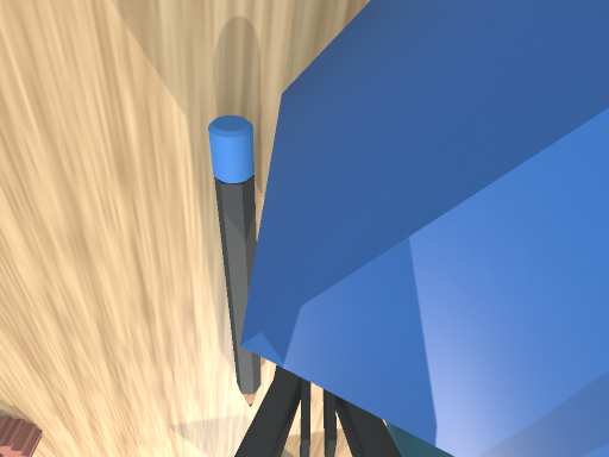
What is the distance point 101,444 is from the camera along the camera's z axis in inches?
9.00

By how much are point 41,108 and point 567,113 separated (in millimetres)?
110

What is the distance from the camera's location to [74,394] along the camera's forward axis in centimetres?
19.0

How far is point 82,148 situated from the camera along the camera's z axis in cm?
10.3

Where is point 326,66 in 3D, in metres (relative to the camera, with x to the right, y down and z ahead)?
(0.004, -0.032, 0.076)

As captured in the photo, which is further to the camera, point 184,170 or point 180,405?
point 180,405

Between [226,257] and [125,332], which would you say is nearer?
[226,257]

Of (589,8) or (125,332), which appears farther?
(125,332)

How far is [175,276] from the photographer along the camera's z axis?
0.134 m

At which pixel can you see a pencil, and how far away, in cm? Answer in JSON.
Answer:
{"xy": [237, 232], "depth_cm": 10.7}

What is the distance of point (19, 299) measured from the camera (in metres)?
0.144

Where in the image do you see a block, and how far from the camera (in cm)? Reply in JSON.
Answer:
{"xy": [447, 225], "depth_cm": 3.0}

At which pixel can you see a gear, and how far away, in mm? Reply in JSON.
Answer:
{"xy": [18, 437], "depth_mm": 206}

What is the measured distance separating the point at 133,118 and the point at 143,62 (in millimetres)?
15

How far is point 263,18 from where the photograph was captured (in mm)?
82

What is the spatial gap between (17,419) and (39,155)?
17.9 cm

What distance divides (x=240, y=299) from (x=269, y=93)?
6.5 cm

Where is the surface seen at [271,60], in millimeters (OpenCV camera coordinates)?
(-7, -37, 87)

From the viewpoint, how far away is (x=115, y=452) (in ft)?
0.775

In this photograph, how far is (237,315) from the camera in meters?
0.131
